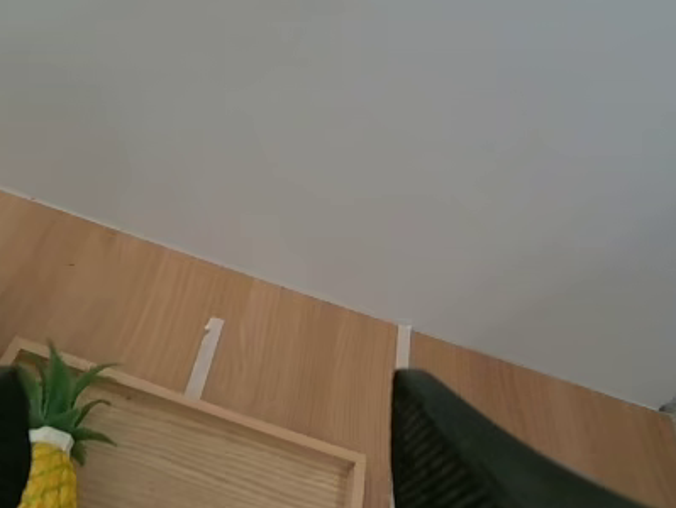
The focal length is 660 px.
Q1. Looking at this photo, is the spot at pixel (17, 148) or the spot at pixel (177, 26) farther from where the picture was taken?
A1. the spot at pixel (17, 148)

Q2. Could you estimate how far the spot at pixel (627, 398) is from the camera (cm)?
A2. 63.8 cm

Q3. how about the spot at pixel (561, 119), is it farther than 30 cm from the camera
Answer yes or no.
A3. yes

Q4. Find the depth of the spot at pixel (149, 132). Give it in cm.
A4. 48.8 cm

